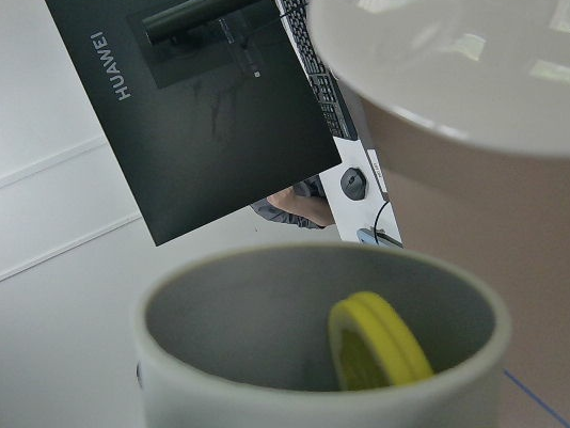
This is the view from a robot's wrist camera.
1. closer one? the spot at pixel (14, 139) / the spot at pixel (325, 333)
spot at pixel (325, 333)
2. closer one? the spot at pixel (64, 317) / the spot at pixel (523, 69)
spot at pixel (523, 69)
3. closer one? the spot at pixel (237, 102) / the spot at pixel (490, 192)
spot at pixel (490, 192)
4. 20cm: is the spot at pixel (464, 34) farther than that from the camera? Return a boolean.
false
